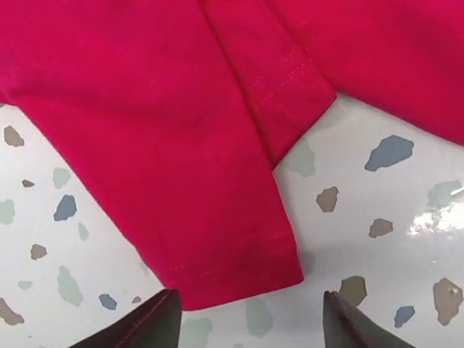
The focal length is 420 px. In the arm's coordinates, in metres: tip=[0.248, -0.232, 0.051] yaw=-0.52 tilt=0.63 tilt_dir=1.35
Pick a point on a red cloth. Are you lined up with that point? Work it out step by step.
Red cloth: at (174, 81)
Where the gripper would land if it went straight down: (270, 269)
Offset right in the image ≈ -0.032 m
Offset up in the image ≈ 0.075 m
Image right, in the arm's axes = (cos(yaw), sin(yaw)) = (cos(-0.52), sin(-0.52)) = (0.868, -0.497)
Image up, in the arm's axes = (-sin(yaw), cos(yaw)) = (0.497, 0.868)
Move = offset right · image right + offset up · image up = -0.032 · (0.868, -0.497) + 0.075 · (0.497, 0.868) = (0.009, 0.081) m
Goal = tip + move = (0.248, -0.232) + (0.009, 0.081) = (0.257, -0.151) m
Length of the move = √(0.009² + 0.081²) = 0.081 m
Lined up (within 0.02 m)? 0.081 ≥ 0.02, so no
